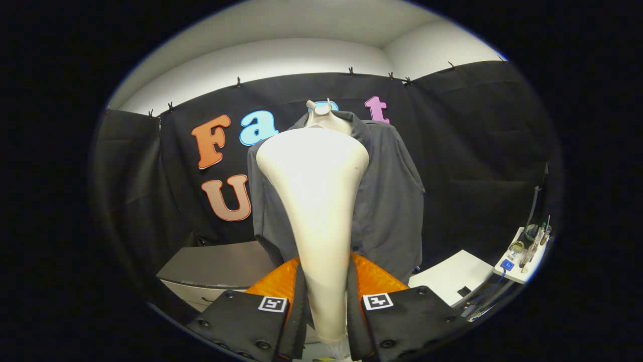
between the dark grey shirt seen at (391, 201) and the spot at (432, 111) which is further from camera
The spot at (432, 111)
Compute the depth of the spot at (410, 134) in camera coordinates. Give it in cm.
122.7 cm
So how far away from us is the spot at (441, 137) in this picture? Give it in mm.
1028 mm
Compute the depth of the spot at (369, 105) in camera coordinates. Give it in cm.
110.6 cm
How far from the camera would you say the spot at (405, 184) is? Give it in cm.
38.5 cm
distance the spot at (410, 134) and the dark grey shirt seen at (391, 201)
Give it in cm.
115.5 cm
